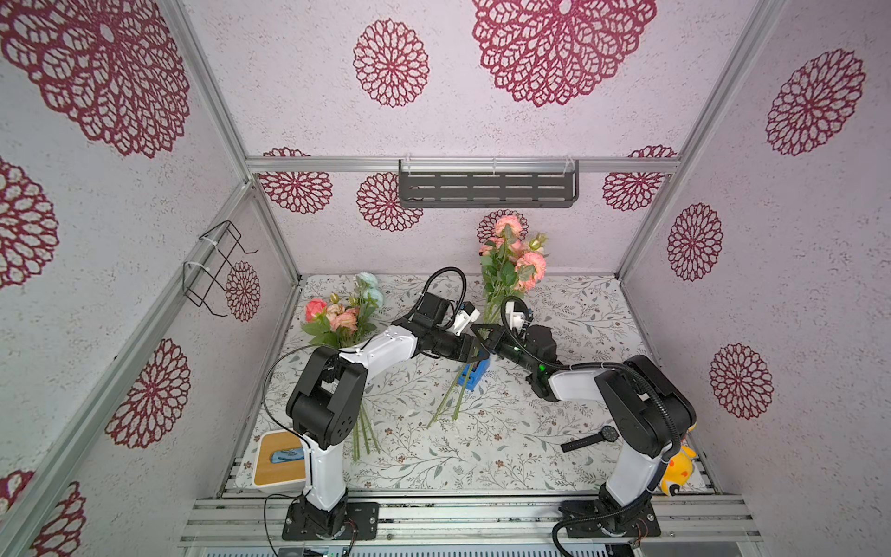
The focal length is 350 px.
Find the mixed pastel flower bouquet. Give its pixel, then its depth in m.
(346, 320), 1.009 m
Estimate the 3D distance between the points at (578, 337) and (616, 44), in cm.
74.0
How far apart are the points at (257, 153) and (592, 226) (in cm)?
102.5
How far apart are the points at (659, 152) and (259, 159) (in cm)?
109.1
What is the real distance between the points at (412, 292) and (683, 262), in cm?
82.4
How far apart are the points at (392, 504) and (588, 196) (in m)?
1.00
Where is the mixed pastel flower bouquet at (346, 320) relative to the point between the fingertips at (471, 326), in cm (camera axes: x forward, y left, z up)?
10.3, 35.7, 1.2
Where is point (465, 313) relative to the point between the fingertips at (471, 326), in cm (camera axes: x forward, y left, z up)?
-6.2, 1.9, 3.5
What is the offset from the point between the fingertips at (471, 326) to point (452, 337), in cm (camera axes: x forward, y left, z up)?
-8.7, 5.1, -2.2
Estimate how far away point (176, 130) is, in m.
0.72
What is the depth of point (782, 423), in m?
0.70
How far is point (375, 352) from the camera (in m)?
0.59
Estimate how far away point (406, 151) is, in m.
0.93
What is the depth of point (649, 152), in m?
0.94
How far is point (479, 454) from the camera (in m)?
0.85
